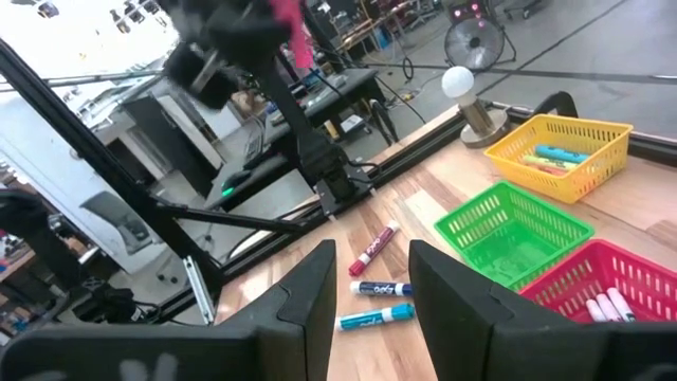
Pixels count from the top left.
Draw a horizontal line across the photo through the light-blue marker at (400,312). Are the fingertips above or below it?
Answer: Above.
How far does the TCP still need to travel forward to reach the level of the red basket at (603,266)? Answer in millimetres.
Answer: 171 millimetres.
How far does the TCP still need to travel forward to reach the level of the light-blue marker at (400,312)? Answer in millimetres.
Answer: 249 millimetres.
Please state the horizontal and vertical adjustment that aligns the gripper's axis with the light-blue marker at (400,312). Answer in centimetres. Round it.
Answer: Right 6 centimetres; down 23 centimetres.
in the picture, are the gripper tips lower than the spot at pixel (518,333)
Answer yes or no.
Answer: No.
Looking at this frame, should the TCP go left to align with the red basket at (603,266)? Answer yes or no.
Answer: No.
